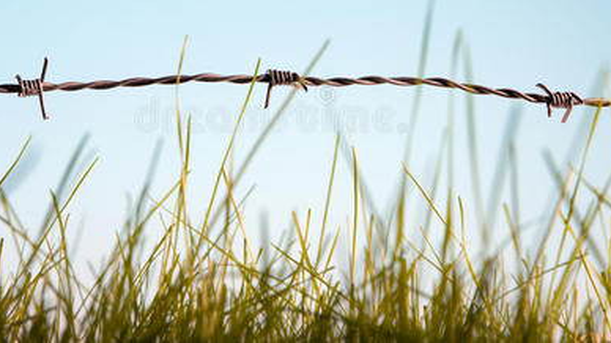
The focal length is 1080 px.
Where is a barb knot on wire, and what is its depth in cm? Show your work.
Pixel: (33, 87)
Opposite edges: (43, 59), (43, 118)
Size in the image = 118 - 59 = 59 px
True size: about 3.0 cm
Depth = focal length * true size / size in the image = 1080 * 3.0 / 59 = 54.9 cm
